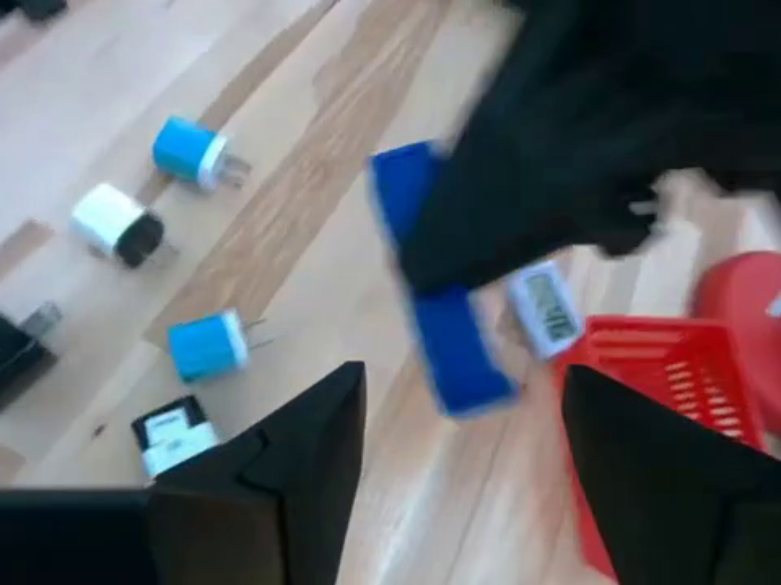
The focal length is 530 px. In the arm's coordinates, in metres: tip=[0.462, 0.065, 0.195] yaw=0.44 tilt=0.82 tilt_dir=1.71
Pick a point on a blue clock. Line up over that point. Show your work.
Blue clock: at (433, 317)
Spot straight below the gripper: (468, 384)
Error right in the picture ~ -0.007 m
Error up in the picture ~ 0.013 m
Picture right, in the arm's axes = (cos(yaw), sin(yaw)) = (cos(0.44), sin(0.44)) = (0.905, 0.426)
Picture up, in the arm's axes = (-sin(yaw), cos(yaw)) = (-0.426, 0.905)
Move = error right * picture right + error up * picture up = -0.007 * (0.905, 0.426) + 0.013 * (-0.426, 0.905) = (-0.012, 0.009) m
New position = tip + move = (0.462, 0.065) + (-0.012, 0.009) = (0.450, 0.074) m
Distance to move = sqrt((-0.012)**2 + 0.009**2) = 0.015 m
Lined up before moving (within 0.02 m)? 0.015 < 0.02, so yes
